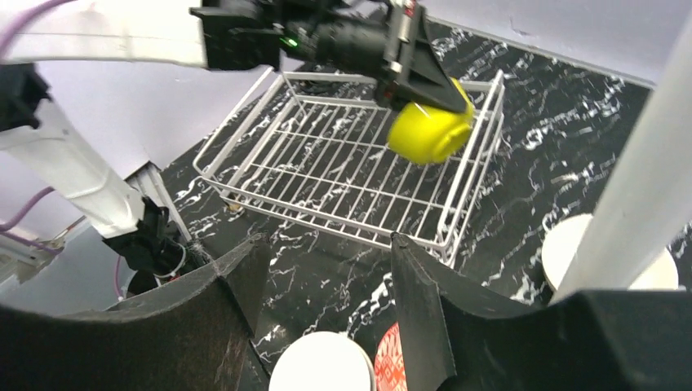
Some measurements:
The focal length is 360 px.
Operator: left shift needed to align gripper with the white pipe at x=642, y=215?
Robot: No
